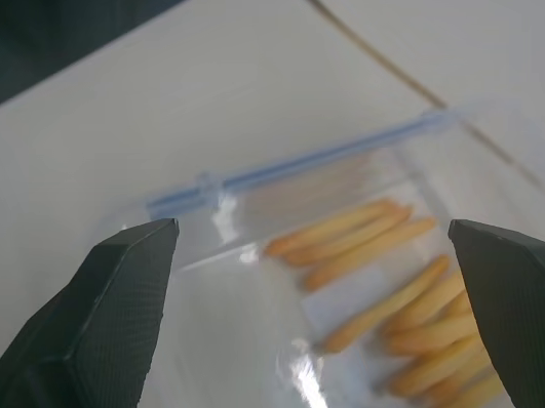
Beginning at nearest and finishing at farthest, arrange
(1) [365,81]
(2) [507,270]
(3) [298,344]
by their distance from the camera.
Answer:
(2) [507,270]
(3) [298,344]
(1) [365,81]

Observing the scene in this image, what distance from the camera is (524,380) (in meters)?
0.069

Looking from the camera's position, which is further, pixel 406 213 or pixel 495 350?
pixel 406 213

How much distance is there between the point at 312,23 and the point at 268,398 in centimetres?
20.6

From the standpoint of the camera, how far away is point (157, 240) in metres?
0.089

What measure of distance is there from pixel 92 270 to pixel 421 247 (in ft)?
0.524

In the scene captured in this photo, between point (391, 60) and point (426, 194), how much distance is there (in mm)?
88

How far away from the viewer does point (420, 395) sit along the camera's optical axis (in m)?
0.166

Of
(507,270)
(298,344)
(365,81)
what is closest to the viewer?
(507,270)

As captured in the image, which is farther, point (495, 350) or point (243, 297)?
point (243, 297)

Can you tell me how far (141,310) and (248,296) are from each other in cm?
9.6

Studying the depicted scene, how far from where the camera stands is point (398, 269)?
18.6 centimetres

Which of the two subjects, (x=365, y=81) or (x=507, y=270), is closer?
(x=507, y=270)

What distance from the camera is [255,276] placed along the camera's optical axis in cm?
17.5

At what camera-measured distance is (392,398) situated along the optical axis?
0.533 ft

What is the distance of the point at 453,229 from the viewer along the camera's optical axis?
101 mm

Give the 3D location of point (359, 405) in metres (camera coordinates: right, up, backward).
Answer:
(0.034, -0.080, -0.158)

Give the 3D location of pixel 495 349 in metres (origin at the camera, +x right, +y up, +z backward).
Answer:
(0.045, -0.029, -0.079)

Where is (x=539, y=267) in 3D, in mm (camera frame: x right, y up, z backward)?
(46, -11, -67)

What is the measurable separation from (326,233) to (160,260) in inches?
4.35

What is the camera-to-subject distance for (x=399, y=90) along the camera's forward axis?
22.9 cm

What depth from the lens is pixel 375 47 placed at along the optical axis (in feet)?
0.791

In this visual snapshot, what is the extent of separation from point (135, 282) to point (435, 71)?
225 mm
